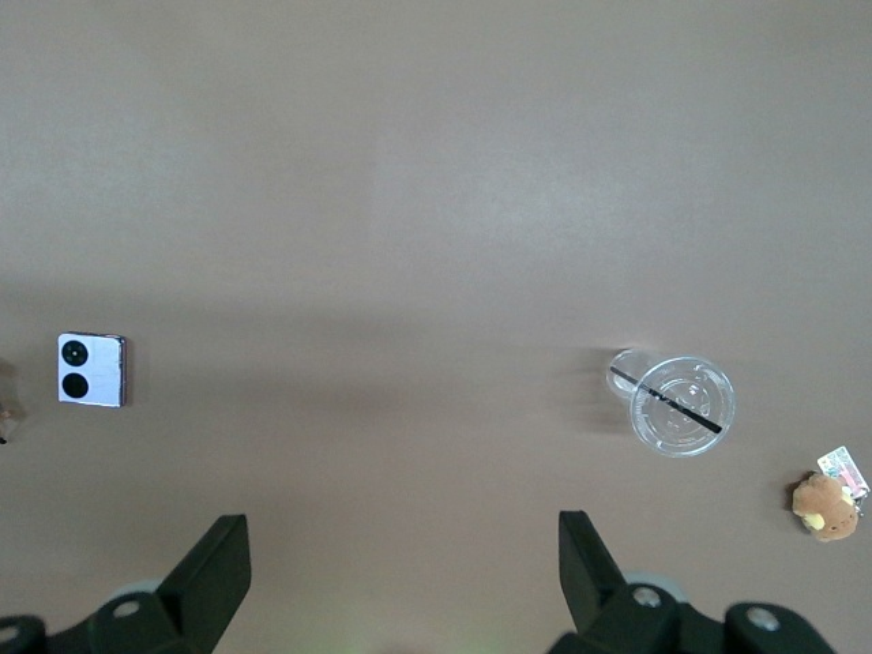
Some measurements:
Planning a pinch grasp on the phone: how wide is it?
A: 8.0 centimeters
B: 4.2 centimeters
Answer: A
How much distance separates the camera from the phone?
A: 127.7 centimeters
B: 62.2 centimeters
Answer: B
